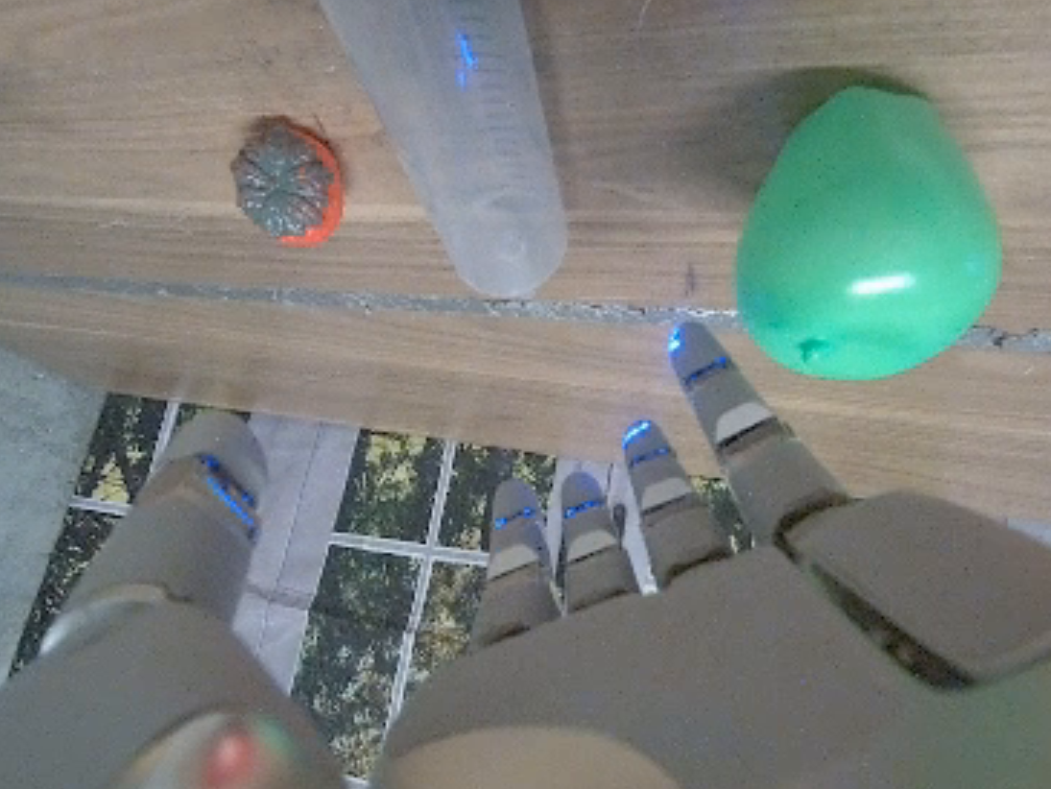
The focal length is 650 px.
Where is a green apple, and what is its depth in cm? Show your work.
Pixel: (868, 234)
Edges: (788, 134), (928, 359)
Size in pixels = sqrt((928 - 788)^2 + (359 - 134)^2) = 265 px
True size: about 7.2 cm
Depth = focal length * true size / size in pixels = 650 * 7.2 / 265 = 17.7 cm
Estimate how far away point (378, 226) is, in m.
0.32
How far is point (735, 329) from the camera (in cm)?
33.1
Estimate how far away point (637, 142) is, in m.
0.23
